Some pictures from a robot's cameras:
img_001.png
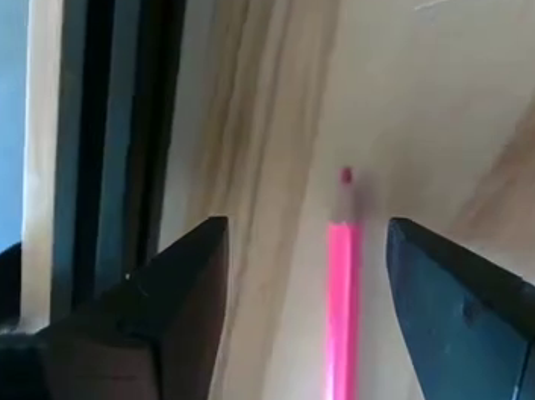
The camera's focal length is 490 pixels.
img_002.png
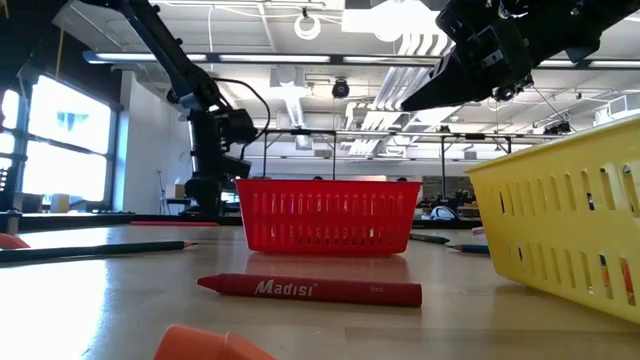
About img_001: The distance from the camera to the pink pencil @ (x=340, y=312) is 0.125 meters.
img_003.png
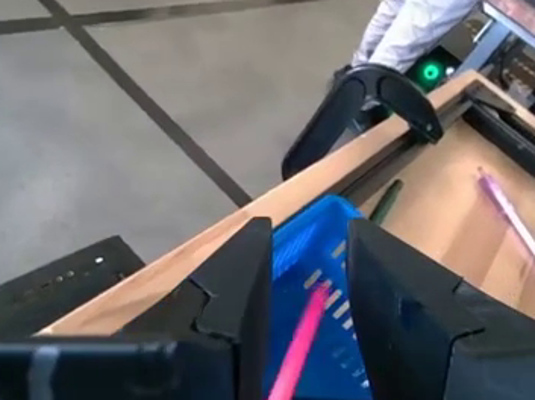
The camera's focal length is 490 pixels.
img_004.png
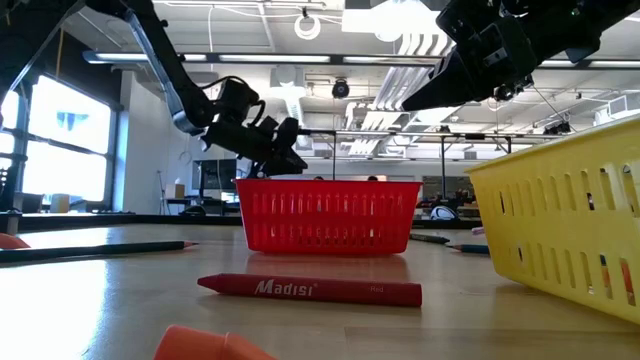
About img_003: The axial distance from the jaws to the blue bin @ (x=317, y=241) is 0.125 meters.
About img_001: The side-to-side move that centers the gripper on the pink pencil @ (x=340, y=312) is 0.007 meters right.
